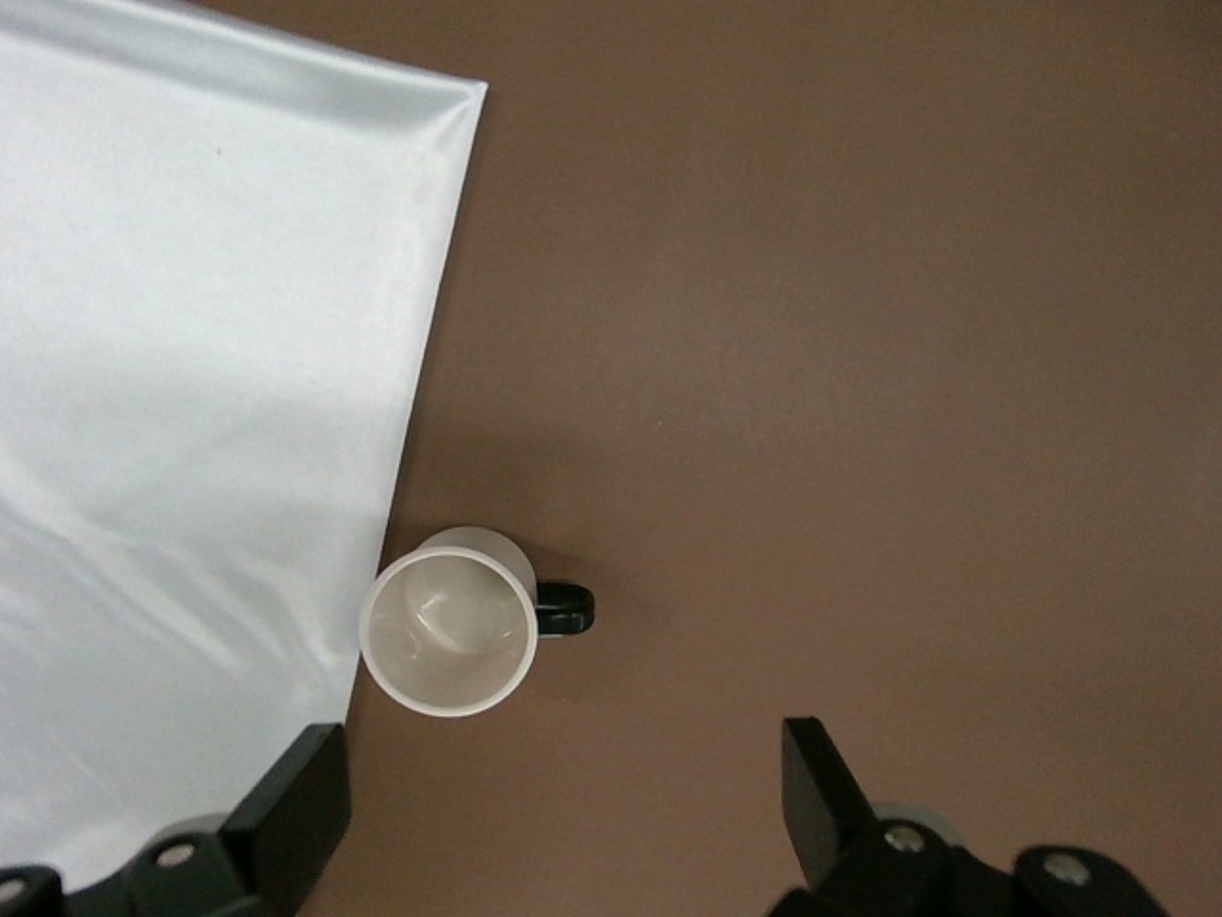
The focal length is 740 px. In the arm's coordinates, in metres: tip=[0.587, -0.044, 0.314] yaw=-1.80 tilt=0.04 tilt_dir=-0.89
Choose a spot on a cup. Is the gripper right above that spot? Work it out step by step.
Cup: pixel (455, 616)
Spot straight below the gripper: (582, 512)
Offset right in the picture ≈ -0.083 m
Offset up in the picture ≈ -0.064 m
Picture right, in the arm's axes = (cos(yaw), sin(yaw)) = (cos(-1.80), sin(-1.80)) = (-0.227, -0.974)
Picture up, in the arm's axes = (-sin(yaw), cos(yaw)) = (0.974, -0.227)
Move = offset right × picture right + offset up × picture up = -0.083 × (-0.227, -0.974) + (-0.064) × (0.974, -0.227) = (-0.043, 0.095) m
Goal = tip + move = (0.587, -0.044) + (-0.043, 0.095) = (0.544, 0.051) m
Length of the move = √((-0.043)² + 0.095²) = 0.104 m
Lined up (within 0.02 m)? 0.104 ≥ 0.02, so no
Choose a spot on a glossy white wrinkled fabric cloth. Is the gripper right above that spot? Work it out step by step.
Glossy white wrinkled fabric cloth: pixel (231, 191)
Spot straight below the gripper: (582, 512)
Offset right in the picture ≈ -0.213 m
Offset up in the picture ≈ 0.203 m
Picture right, in the arm's axes = (cos(yaw), sin(yaw)) = (cos(-1.80), sin(-1.80)) = (-0.227, -0.974)
Picture up, in the arm's axes = (-sin(yaw), cos(yaw)) = (0.974, -0.227)
Move = offset right × picture right + offset up × picture up = -0.213 × (-0.227, -0.974) + 0.203 × (0.974, -0.227) = (0.246, 0.161) m
Goal = tip + move = (0.587, -0.044) + (0.246, 0.161) = (0.833, 0.117) m
Length of the move = √(0.246² + 0.161²) = 0.294 m
Lined up (within 0.02 m)? 0.294 ≥ 0.02, so no
